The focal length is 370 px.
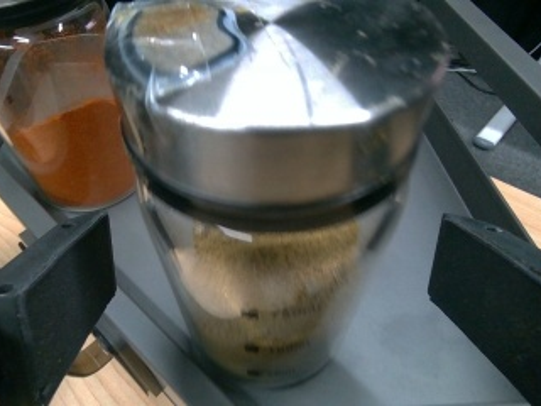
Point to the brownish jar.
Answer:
[279,210]

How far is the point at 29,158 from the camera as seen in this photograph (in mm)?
174

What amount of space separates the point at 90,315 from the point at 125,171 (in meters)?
0.129

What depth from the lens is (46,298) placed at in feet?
0.208

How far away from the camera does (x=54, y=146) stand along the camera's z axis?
17.0cm

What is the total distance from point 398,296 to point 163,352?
0.119 meters

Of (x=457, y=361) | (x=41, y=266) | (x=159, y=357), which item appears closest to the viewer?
(x=41, y=266)

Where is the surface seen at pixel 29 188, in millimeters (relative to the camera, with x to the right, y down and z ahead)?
(-135, -8, 194)

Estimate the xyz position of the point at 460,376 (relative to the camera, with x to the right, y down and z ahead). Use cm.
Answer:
(8.3, 7.6, 16.8)

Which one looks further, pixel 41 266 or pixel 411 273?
pixel 411 273

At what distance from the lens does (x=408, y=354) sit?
172 mm

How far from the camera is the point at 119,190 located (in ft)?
0.652

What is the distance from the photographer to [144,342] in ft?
0.427

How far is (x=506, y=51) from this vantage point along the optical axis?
0.755 ft

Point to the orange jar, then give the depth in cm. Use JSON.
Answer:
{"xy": [63, 127], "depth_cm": 16.5}

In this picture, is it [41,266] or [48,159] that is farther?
[48,159]

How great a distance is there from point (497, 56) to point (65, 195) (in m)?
0.260

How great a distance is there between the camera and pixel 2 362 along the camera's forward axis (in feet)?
0.192

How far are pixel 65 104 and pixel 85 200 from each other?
5.5 cm
